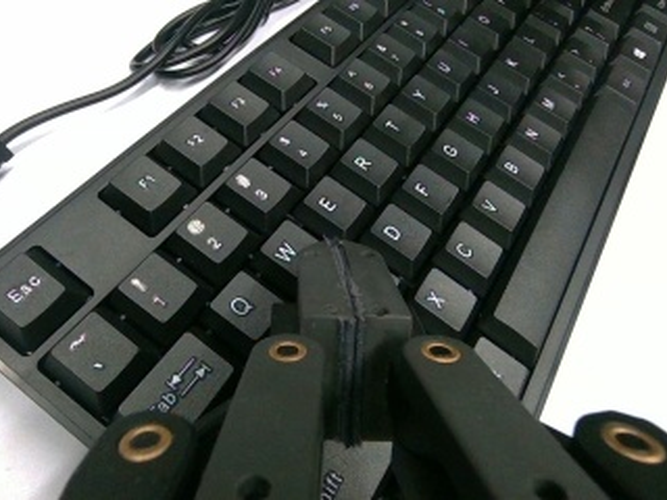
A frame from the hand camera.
[request] From where this photo was taken, how far away is the spot at (453,144)? Tell me briefly.
[reply] I'd estimate 0.146 m.
[request] In this picture, how far from the camera is the spot at (84,255)? Tell me briefly.
[reply] It's about 0.104 m away.
[request] How much farther into the scene does the spot at (413,109) lie than the spot at (322,319)? Tell me briefly.
[reply] Roughly 0.078 m farther from the camera.
[request] Distance of the spot at (355,203) from the lens? Tell me briefly.
[reply] About 0.127 m from the camera.
[request] Out of the spot at (109,390) and the spot at (482,163), which is closer in? Tell me briefly.
[reply] The spot at (109,390) is closer to the camera.
[request] Not the pixel distance, the real one: how far is the spot at (84,255) from the spot at (453,144)? Tell me briefly.
[reply] Just about 0.112 m.
[request] What's the spatial distance between the spot at (109,390) and the spot at (482,163)? Tell me briefly.
[reply] Just about 0.125 m.
